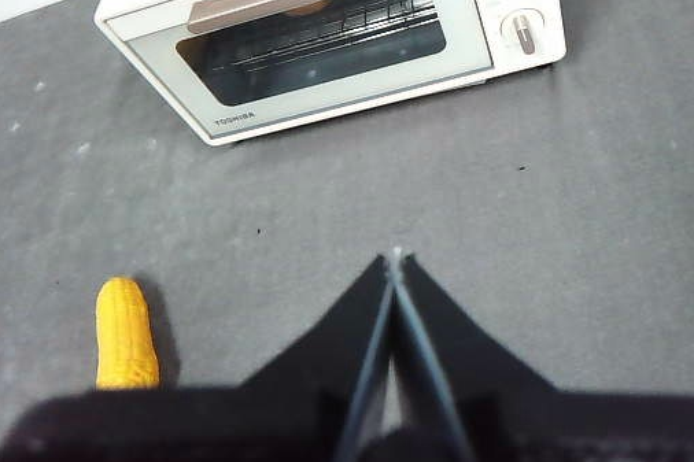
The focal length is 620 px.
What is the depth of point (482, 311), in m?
0.47
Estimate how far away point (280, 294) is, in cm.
52.6
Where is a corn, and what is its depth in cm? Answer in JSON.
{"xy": [128, 355], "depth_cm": 49.0}
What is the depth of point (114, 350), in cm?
49.3
